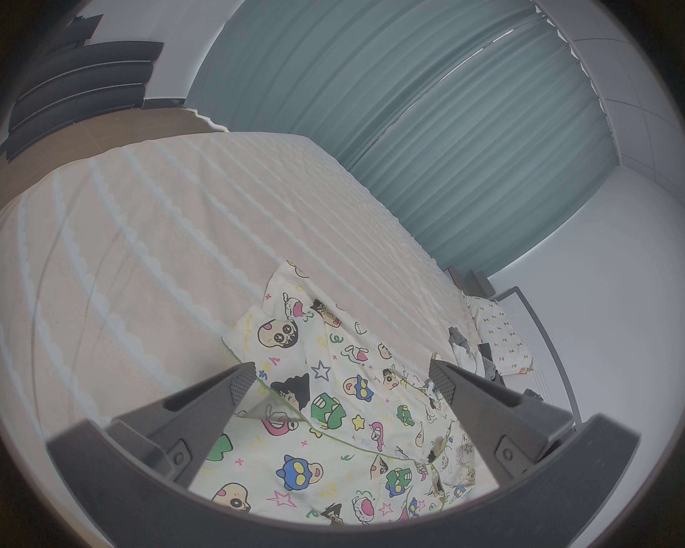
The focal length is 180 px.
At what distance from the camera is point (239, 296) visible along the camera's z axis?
8.75 inches

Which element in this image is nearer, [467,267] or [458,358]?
[458,358]

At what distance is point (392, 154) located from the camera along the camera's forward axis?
44.46 inches

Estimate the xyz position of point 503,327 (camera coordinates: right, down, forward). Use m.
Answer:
(1.209, 0.397, 1.074)

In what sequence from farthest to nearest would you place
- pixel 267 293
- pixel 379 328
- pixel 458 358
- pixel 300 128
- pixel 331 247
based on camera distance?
pixel 300 128
pixel 458 358
pixel 331 247
pixel 379 328
pixel 267 293

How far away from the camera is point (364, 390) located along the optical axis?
10.37 inches

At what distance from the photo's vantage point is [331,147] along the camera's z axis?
116.4 centimetres

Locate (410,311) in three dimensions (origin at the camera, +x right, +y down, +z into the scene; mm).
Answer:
(208, 112, 531)

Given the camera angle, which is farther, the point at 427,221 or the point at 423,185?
the point at 427,221

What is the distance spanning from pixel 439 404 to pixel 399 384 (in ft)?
0.516

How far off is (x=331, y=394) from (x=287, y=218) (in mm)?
342

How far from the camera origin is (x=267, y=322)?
20.7cm

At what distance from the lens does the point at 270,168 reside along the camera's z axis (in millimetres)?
462

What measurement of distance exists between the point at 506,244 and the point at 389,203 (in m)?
1.214

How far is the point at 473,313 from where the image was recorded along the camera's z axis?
1161 mm

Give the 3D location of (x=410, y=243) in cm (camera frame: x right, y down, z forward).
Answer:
(40.0, -17.9, 103.2)

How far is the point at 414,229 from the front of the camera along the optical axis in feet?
4.740

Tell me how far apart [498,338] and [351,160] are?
1622 mm

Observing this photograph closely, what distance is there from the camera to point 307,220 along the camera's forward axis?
0.431 meters

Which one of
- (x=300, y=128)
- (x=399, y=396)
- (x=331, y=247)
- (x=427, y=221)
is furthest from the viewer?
(x=427, y=221)

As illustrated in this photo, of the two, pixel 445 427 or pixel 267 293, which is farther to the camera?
pixel 445 427

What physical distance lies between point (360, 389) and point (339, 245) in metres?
0.329

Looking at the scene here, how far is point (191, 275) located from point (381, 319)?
14.44 inches
